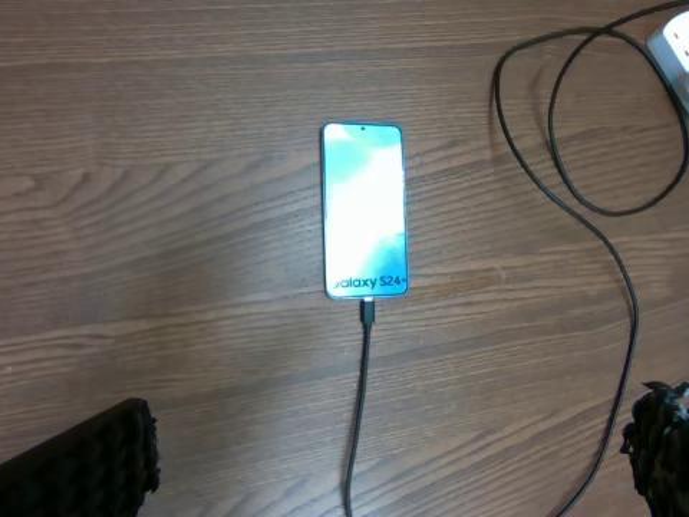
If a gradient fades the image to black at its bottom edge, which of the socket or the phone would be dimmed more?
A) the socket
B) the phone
B
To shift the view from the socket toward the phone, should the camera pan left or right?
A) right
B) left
B
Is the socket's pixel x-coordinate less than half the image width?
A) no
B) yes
A
